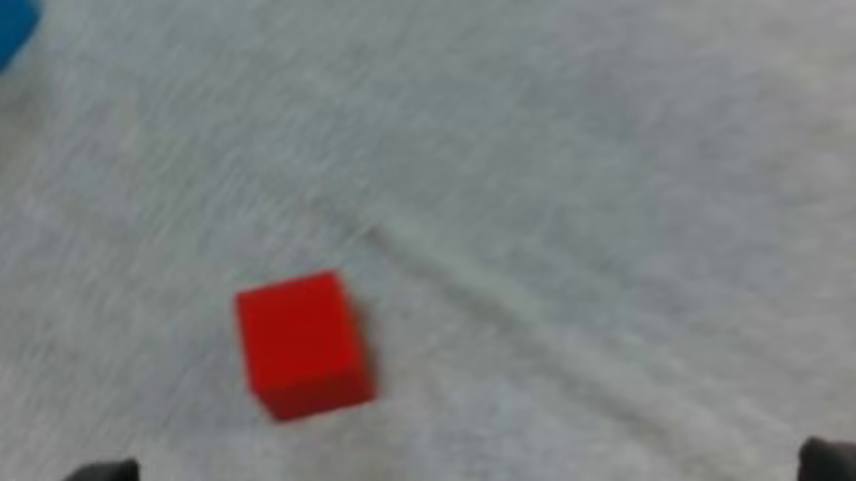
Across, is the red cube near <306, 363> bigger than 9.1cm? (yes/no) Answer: No.
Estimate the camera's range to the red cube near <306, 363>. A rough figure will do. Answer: Approx. 16in.
